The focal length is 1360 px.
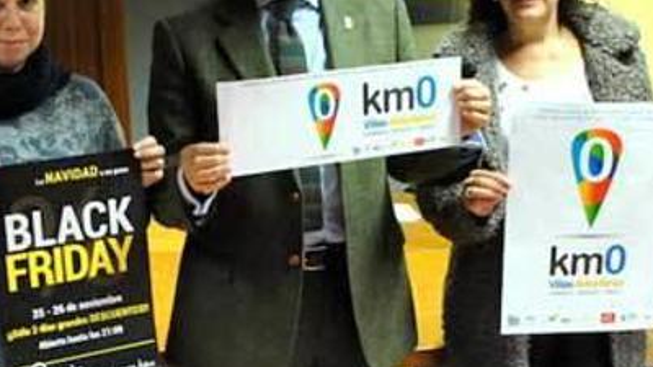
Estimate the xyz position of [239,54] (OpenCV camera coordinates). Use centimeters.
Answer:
(-14, -20, 217)

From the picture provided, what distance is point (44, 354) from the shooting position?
2093mm

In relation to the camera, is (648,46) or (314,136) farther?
(648,46)

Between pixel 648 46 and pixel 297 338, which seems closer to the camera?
pixel 297 338

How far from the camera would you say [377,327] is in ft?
7.34

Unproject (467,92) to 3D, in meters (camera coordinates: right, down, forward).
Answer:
(0.23, -0.15, 2.24)

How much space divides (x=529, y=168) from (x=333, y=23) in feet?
1.37

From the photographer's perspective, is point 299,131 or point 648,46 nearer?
point 299,131

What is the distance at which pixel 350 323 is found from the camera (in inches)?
88.5

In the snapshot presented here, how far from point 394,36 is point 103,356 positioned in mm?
709

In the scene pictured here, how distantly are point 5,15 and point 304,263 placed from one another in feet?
1.96

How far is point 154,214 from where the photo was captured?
2.21 m

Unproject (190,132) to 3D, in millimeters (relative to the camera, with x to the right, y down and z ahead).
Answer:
(-217, -80, 2179)

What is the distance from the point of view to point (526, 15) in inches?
92.3

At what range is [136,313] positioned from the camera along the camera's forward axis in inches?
86.4

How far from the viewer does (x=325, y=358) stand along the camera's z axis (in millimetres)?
2256

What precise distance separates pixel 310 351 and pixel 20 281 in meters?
0.49

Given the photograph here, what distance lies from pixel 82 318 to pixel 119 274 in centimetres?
9

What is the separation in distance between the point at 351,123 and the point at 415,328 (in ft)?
1.29

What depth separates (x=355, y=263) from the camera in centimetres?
220

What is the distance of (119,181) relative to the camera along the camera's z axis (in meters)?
2.12
